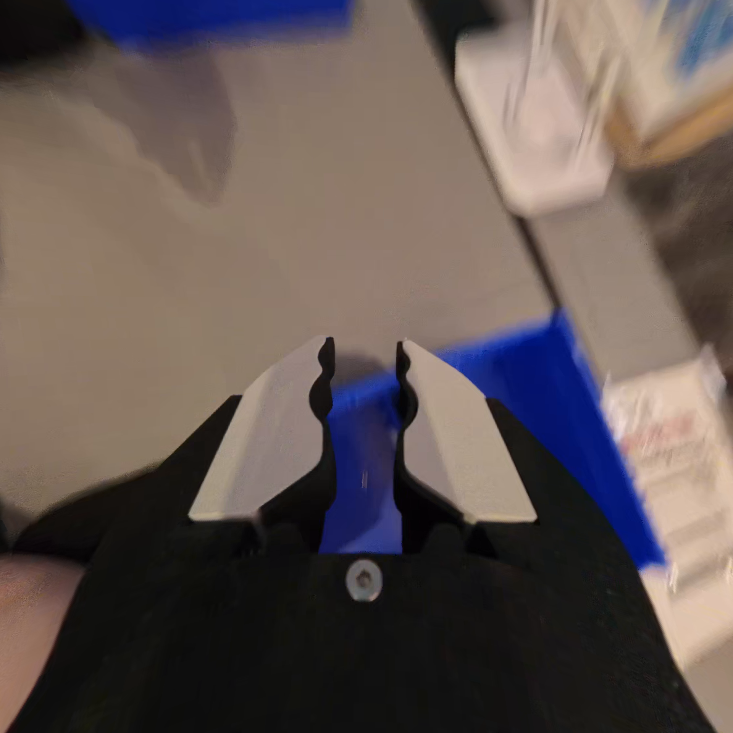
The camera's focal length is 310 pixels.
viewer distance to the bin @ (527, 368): 31 cm
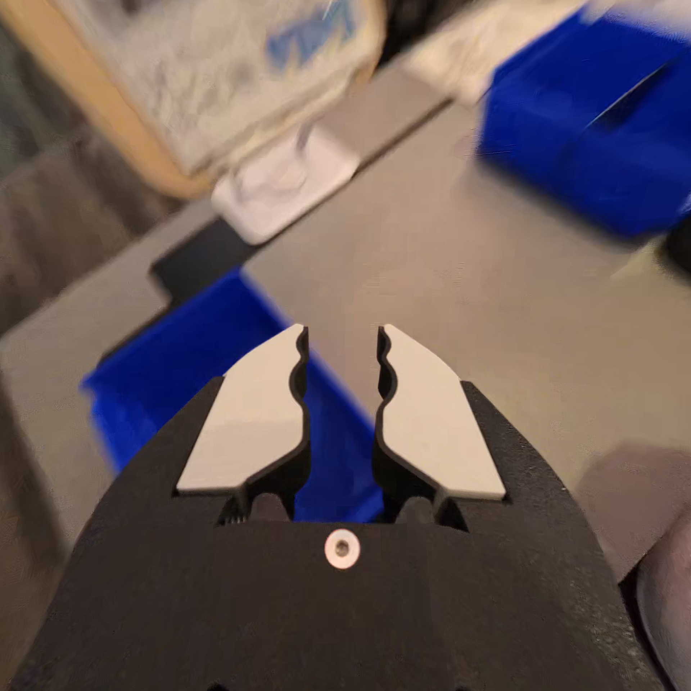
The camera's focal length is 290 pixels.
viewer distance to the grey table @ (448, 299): 39 cm
